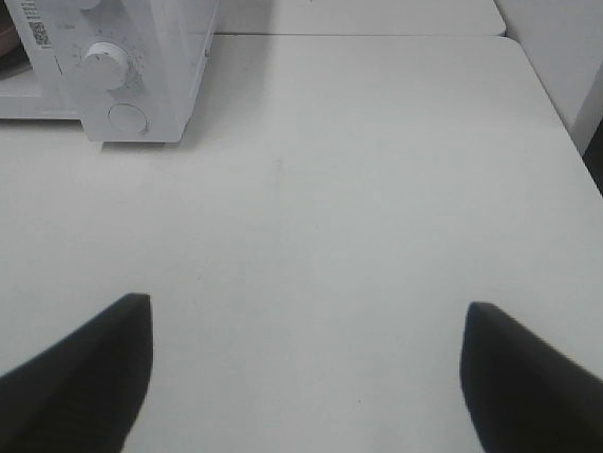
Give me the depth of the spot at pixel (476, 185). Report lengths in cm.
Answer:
Around 50.1 centimetres
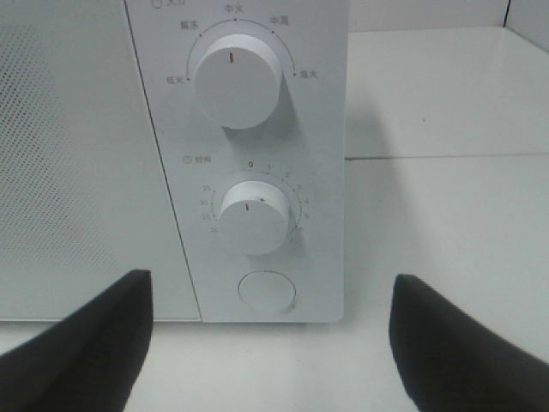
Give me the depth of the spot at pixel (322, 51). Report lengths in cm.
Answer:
Around 18.4 centimetres
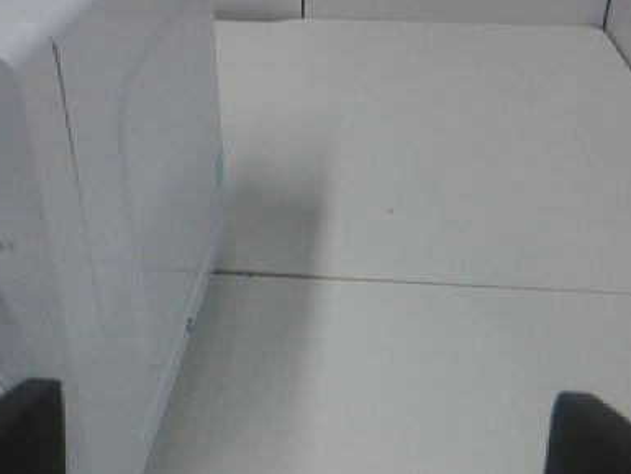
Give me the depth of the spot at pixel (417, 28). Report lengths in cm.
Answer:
Around 104.7 centimetres
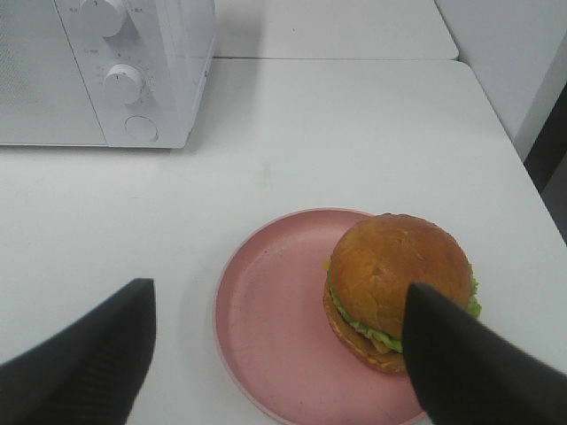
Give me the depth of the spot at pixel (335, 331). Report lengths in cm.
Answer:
Around 36.3 centimetres
